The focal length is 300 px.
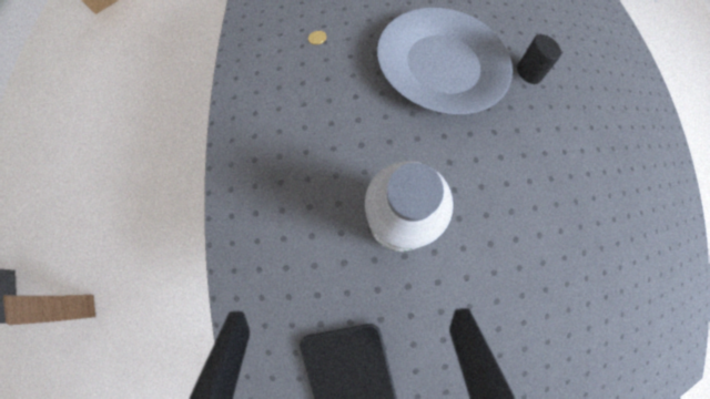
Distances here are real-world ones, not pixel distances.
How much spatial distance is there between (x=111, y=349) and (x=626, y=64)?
2.11 m

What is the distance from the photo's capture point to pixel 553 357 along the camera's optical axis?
0.766 ft

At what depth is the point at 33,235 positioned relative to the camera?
1.28m

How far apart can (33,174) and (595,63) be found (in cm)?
301.4

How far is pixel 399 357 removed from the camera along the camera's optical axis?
250mm

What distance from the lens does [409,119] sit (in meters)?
0.29

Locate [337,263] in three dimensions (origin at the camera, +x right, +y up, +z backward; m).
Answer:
(-0.016, -0.058, -0.272)

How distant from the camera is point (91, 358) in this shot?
1084 millimetres

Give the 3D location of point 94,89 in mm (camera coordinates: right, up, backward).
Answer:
(-1787, 758, -1441)

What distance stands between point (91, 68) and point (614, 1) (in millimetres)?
2773

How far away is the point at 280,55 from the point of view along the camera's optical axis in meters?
0.32

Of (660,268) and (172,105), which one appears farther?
(172,105)

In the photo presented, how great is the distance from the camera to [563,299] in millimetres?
245

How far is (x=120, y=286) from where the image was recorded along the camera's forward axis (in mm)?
1151

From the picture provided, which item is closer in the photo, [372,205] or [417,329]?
[372,205]

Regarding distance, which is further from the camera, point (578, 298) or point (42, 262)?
point (42, 262)

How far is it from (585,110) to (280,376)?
0.45m
